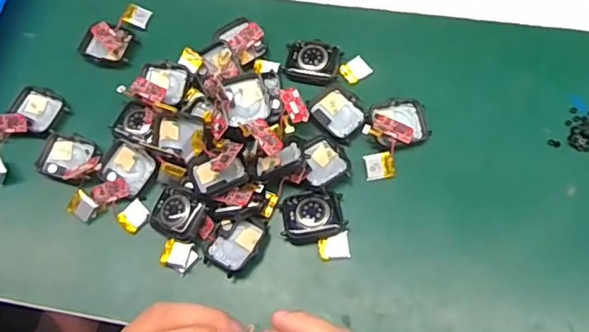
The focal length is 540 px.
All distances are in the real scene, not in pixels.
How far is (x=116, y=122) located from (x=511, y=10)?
1.125 ft

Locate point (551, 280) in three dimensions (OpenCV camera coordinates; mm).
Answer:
(181, 81, 381)

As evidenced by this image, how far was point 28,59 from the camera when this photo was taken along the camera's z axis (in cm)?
47.3

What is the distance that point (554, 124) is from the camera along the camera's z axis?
0.42 metres

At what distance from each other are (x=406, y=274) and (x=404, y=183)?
0.07 metres

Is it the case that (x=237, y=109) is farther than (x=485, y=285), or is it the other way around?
(x=237, y=109)

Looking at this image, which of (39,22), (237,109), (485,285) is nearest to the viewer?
(485,285)

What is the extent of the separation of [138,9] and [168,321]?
0.29 m

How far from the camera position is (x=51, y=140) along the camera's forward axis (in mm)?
436

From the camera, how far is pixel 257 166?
1.369 feet

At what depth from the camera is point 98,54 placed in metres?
0.47

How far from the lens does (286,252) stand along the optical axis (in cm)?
40.1

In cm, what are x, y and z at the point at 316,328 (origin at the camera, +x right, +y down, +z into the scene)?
(1.2, 8.6, 28.4)

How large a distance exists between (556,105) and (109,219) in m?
0.36

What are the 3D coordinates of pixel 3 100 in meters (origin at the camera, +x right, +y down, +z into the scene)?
(-0.247, -0.055, 0.458)

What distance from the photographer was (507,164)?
1.356 feet

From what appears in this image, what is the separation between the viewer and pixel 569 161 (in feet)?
1.35

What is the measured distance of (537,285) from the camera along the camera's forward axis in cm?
38.1

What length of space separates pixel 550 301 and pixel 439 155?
129 millimetres

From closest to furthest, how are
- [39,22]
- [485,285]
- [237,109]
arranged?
[485,285] < [237,109] < [39,22]

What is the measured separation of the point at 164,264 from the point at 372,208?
0.16m

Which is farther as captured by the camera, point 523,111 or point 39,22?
point 39,22

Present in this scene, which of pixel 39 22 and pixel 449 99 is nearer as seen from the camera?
pixel 449 99
